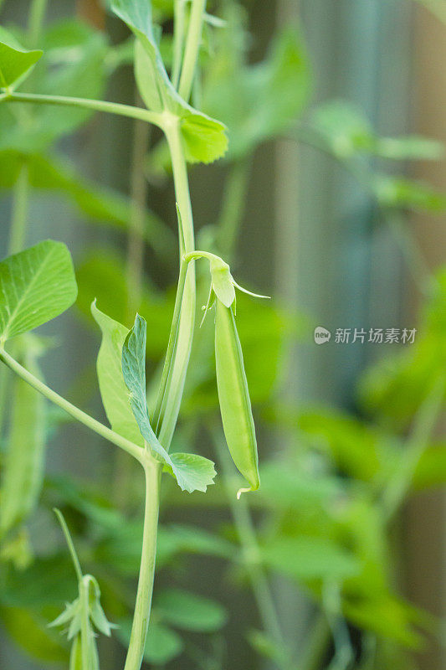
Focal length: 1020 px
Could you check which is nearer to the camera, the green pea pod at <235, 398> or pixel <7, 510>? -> The green pea pod at <235, 398>.
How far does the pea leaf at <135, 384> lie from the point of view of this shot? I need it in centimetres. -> 34.8 centimeters.
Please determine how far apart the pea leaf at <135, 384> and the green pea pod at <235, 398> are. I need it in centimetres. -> 3.4 centimeters.
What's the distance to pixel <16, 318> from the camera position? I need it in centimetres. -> 38.6 centimeters.
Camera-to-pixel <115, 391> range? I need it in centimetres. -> 38.1 centimeters.
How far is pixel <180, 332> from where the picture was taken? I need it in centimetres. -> 35.8 centimeters.
